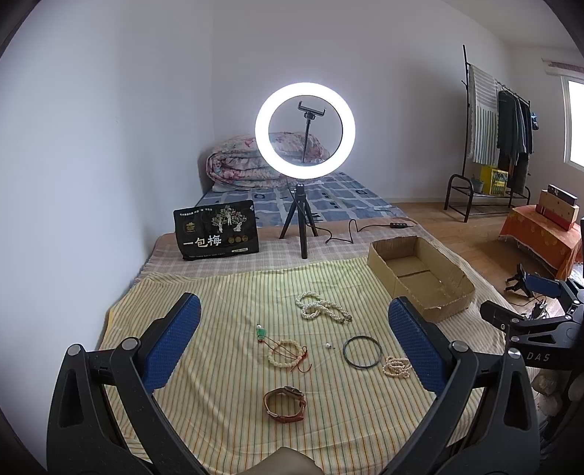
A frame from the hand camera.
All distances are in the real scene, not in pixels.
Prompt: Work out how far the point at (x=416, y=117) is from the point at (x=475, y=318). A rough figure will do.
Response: 1994 mm

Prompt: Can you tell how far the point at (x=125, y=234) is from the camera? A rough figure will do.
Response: 502 mm

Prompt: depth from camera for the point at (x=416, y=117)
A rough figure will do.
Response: 1674 mm

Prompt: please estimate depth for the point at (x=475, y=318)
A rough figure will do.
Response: 353 mm

